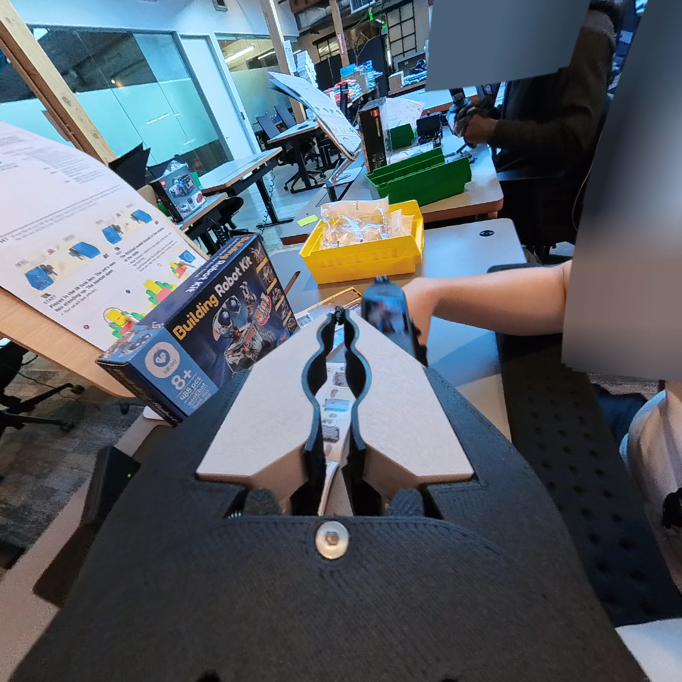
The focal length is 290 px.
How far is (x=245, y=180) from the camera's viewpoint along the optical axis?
2.627 meters

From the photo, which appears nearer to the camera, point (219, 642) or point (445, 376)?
point (219, 642)

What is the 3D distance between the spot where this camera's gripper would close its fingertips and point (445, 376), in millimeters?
358

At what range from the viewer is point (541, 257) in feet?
3.940

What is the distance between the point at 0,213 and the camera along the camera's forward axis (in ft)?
1.191

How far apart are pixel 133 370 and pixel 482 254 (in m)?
0.710

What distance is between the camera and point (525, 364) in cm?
41.6

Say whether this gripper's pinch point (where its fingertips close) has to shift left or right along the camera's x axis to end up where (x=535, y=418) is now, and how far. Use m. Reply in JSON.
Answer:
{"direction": "right", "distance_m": 0.242}

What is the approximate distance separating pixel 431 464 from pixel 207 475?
0.051 m

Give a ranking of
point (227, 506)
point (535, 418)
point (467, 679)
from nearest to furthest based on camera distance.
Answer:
point (467, 679)
point (227, 506)
point (535, 418)

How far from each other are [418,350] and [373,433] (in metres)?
0.192

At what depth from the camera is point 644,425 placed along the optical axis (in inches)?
14.36

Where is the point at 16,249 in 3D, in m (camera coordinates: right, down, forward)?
(-0.407, -0.115, 0.359)

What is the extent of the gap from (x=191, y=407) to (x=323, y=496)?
218mm

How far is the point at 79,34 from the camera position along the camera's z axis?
3.518 m

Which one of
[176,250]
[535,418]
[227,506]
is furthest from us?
[176,250]

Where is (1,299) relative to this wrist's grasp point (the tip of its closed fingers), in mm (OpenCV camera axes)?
(-397, -35, 182)

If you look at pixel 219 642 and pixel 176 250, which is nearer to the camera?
pixel 219 642

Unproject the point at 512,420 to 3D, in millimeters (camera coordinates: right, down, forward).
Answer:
(220, 102, 368)

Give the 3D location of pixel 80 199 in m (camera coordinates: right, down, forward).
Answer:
(-0.404, -0.220, 0.443)

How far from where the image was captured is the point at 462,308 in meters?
0.390

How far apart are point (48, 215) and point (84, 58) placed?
5375 millimetres

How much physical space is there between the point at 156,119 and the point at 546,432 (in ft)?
20.437

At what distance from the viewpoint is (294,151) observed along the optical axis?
13.730 feet

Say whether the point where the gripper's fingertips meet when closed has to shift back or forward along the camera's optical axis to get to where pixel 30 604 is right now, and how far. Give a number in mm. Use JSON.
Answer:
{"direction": "forward", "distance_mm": 227}

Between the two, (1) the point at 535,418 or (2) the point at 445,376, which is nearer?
(1) the point at 535,418

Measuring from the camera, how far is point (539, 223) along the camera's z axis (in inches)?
43.00
